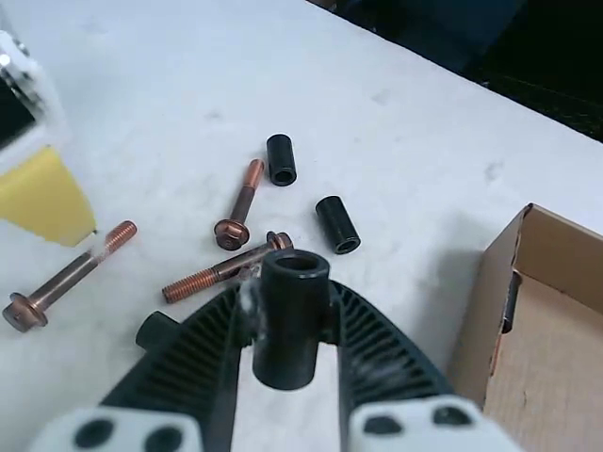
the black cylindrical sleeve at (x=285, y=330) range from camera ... 0.12 meters
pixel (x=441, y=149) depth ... 0.36 meters
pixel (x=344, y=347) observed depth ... 0.10 meters
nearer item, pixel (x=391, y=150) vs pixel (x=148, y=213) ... pixel (x=148, y=213)
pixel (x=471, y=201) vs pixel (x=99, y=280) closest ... pixel (x=99, y=280)
